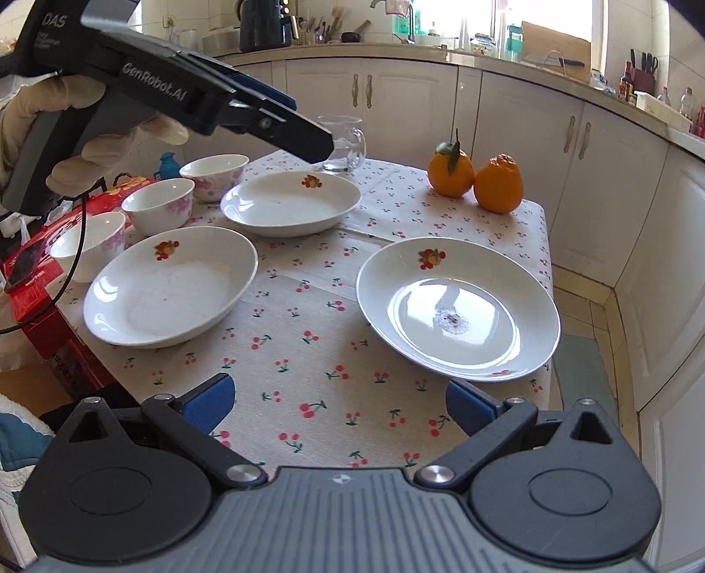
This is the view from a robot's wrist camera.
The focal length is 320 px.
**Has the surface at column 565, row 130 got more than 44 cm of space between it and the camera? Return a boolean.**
True

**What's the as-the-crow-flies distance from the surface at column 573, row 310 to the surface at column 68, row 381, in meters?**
1.719 m.

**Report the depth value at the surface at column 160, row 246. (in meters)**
0.336 m.

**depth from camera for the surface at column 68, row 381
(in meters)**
0.615 m.

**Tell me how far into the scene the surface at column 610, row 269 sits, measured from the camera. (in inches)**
39.9 in.

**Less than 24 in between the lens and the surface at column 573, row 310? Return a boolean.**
False

